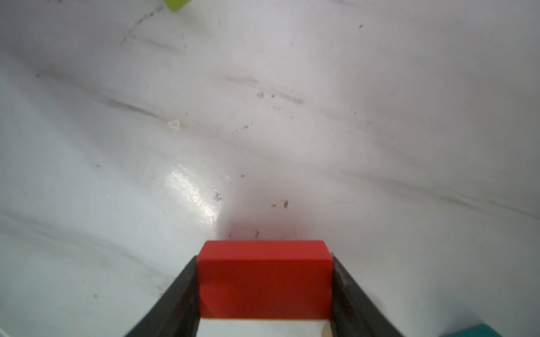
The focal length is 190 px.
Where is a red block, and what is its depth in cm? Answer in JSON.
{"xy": [261, 280], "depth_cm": 8.2}
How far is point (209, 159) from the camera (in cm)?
10.8
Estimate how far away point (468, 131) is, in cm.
10.4
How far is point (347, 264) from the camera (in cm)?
11.4
